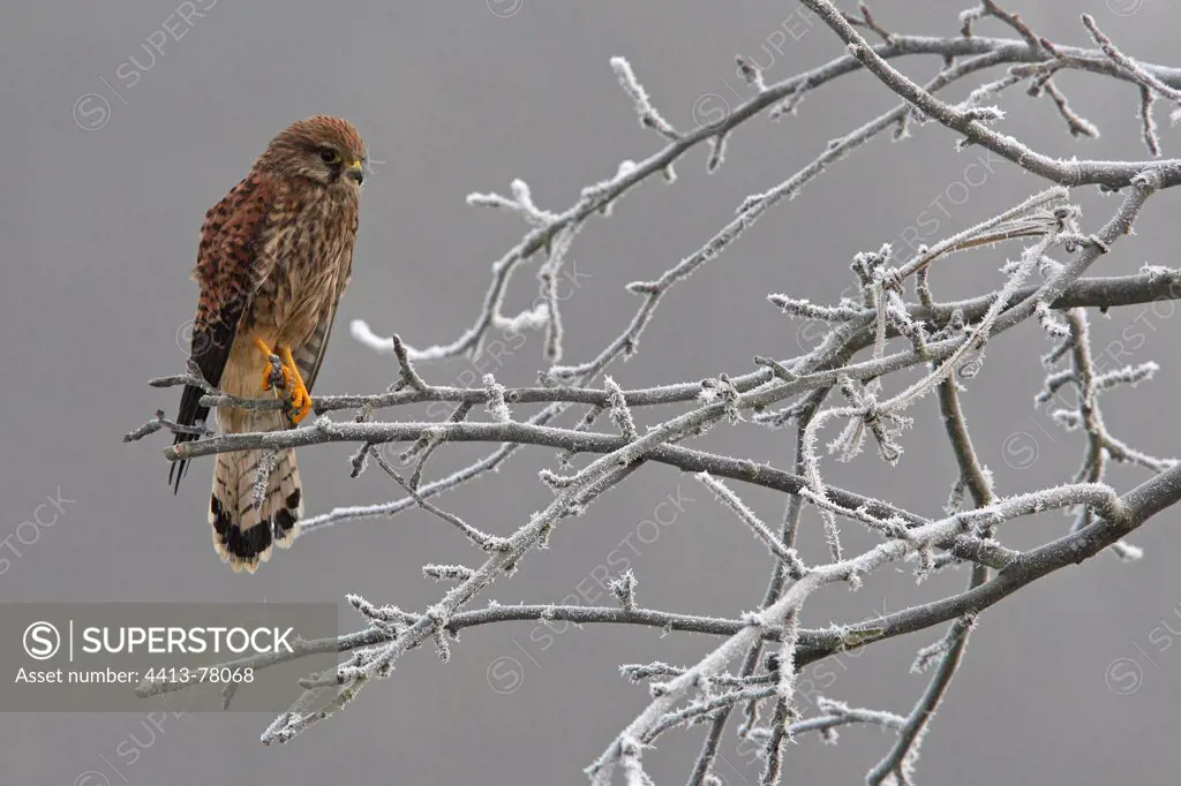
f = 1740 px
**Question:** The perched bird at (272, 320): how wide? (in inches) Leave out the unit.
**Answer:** 3.5

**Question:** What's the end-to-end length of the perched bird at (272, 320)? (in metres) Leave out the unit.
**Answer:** 0.310

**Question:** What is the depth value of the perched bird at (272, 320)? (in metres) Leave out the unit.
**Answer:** 1.187

